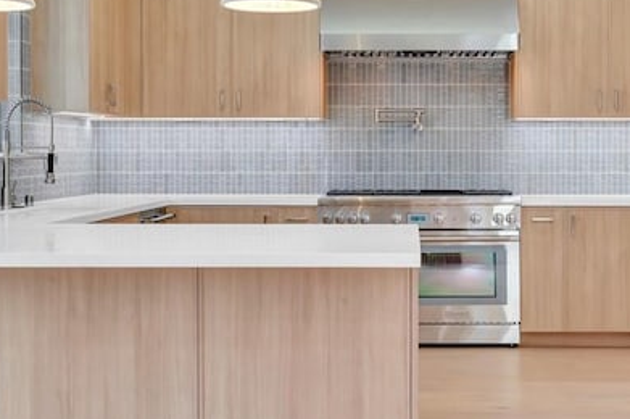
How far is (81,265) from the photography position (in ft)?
7.80

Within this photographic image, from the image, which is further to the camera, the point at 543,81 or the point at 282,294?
the point at 543,81

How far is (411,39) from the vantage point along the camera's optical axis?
4962mm

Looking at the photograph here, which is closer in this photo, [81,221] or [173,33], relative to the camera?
[81,221]

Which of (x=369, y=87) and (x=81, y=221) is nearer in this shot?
(x=81, y=221)

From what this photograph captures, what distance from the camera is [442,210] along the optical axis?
197 inches

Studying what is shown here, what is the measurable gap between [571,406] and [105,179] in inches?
134

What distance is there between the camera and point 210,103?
5356 millimetres

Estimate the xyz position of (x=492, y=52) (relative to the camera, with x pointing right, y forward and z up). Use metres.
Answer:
(1.13, 5.21, 1.00)

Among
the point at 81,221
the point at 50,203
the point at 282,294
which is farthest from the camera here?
the point at 50,203

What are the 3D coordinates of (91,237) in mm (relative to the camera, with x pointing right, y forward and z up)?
(-696, 2701, -85)

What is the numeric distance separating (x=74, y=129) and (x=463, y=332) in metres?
2.69

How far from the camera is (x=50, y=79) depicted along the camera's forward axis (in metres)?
4.75

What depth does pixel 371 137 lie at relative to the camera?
18.3 ft

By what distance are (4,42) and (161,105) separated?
5.79ft

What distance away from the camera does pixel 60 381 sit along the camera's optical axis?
2718mm

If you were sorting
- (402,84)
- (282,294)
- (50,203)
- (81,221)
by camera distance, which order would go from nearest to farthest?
1. (282,294)
2. (81,221)
3. (50,203)
4. (402,84)

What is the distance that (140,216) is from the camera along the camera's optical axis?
465 centimetres

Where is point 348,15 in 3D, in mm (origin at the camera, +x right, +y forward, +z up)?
(207, 5072, 1191)

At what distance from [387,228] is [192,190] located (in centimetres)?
294

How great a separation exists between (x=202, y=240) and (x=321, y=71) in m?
2.89

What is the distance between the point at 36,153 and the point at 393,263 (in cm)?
264

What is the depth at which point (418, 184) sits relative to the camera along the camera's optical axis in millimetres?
5564
